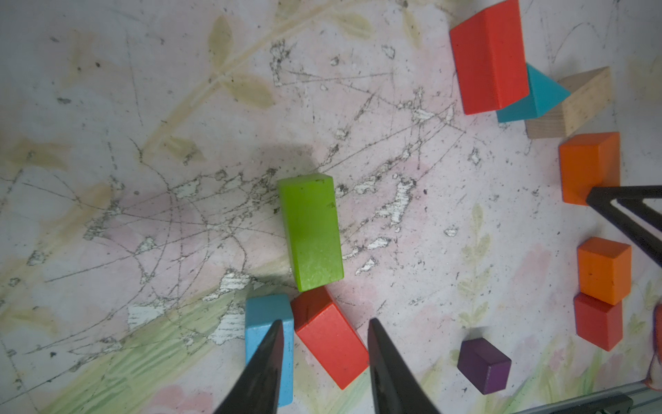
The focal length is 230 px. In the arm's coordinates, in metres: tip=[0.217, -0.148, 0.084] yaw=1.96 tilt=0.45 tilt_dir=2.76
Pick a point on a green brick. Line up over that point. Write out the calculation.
Green brick: at (311, 233)
Where the gripper would land: (302, 282)
Error right in the image ~ 0.006 m
Error up in the image ~ 0.028 m
Image right, in the arm's axes = (cos(yaw), sin(yaw)) = (cos(1.96), sin(1.96)) = (-0.379, 0.925)
Image up, in the arm's axes = (-sin(yaw), cos(yaw)) = (-0.925, -0.379)
Move = error right * image right + error up * image up = 0.006 * (-0.379, 0.925) + 0.028 * (-0.925, -0.379) = (-0.028, -0.005) m
Target = tip + move = (0.217, -0.148) + (-0.028, -0.005) = (0.189, -0.153) m
Distance to move = sqrt((-0.028)**2 + (-0.005)**2) = 0.028 m
Lined up before moving (within 0.02 m)? 0.028 >= 0.02, so no
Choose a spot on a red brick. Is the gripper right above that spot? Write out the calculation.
Red brick: at (331, 343)
Where the gripper would land: (302, 282)
Error right in the image ~ 0.019 m
Error up in the image ~ -0.043 m
Image right, in the arm's axes = (cos(yaw), sin(yaw)) = (cos(1.96), sin(1.96)) = (-0.379, 0.925)
Image up, in the arm's axes = (-sin(yaw), cos(yaw)) = (-0.925, -0.379)
Move = error right * image right + error up * image up = 0.019 * (-0.379, 0.925) + (-0.043) * (-0.925, -0.379) = (0.033, 0.034) m
Target = tip + move = (0.217, -0.148) + (0.033, 0.034) = (0.250, -0.114) m
Distance to move = sqrt(0.033**2 + 0.034**2) = 0.047 m
Lined up (within 0.02 m)? 0.047 >= 0.02, so no
